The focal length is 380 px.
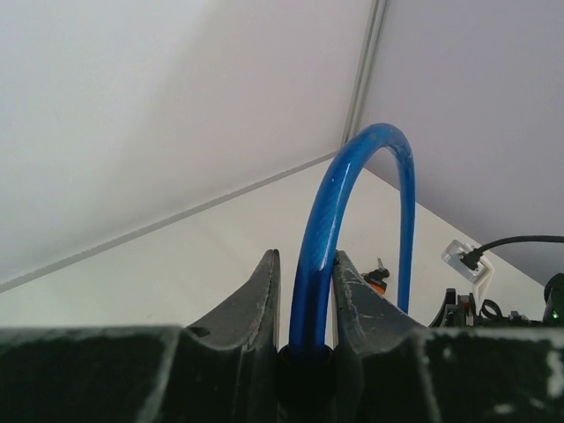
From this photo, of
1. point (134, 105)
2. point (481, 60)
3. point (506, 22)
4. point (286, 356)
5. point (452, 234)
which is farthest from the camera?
point (452, 234)

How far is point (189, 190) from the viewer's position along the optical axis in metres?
0.819

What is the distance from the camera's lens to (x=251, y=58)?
73.4 cm

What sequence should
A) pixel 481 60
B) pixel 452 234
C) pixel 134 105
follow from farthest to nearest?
pixel 452 234, pixel 481 60, pixel 134 105

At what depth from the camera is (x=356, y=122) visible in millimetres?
1054

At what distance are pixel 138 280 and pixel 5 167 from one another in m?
0.259

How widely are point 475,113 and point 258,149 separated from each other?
1.605ft

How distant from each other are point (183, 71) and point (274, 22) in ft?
0.671

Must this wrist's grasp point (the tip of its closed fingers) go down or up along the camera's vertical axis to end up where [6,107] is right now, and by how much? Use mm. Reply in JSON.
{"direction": "up", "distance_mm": 157}

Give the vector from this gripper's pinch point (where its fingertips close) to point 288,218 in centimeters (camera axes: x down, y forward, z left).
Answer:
(-0.2, 69.2, -0.5)

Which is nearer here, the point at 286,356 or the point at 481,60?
the point at 286,356

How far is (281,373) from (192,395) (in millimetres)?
55

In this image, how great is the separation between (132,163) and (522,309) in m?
0.788

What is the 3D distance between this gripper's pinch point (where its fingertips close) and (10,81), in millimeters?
548

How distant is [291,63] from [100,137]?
1.326 ft

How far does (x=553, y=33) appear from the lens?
636 mm

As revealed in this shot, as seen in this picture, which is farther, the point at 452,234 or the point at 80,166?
the point at 452,234

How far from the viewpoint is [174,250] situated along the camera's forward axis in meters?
0.741

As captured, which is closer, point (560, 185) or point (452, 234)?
point (560, 185)

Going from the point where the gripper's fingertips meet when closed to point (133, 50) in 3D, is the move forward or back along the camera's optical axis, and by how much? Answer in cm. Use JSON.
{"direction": "forward", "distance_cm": 44.2}

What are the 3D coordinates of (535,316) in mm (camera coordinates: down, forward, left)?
(205, 693, -493)

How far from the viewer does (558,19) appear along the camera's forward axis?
625 mm

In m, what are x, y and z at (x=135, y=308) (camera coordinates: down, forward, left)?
(0.160, 0.638, 0.238)

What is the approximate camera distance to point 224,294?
674 millimetres

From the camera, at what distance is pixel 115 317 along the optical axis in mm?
623

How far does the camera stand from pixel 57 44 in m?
0.525

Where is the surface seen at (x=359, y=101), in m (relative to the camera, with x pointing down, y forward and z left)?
(-0.297, 1.011, -0.210)
